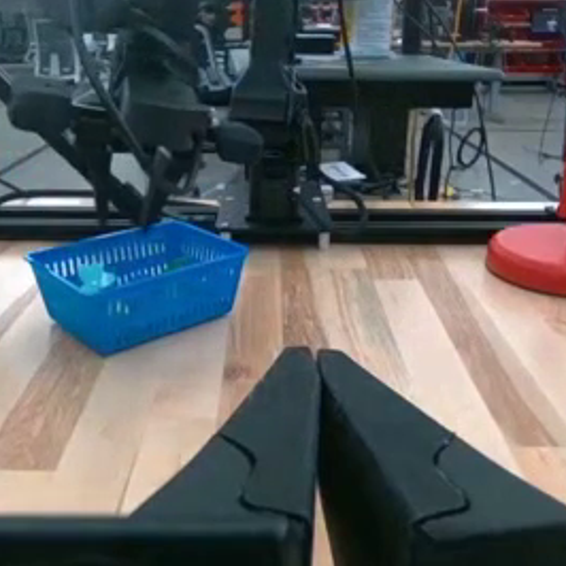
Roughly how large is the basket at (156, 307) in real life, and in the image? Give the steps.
Actual size ≈ 15.7 cm
Edge pixels: (46, 309), (243, 261)
Size in the image = √((243 - 46)² + (309 - 261)²) = 203 px
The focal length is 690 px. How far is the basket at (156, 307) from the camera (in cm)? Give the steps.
Depth = focal length · actual size / size in the image = 690 · 15.7 / 203 = 53.4 cm
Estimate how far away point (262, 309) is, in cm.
59.3
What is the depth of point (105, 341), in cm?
50.6
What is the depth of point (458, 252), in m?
0.73
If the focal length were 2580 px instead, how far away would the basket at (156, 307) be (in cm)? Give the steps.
Depth = focal length · actual size / size in the image = 2580 · 15.7 / 203 = 199.5 cm
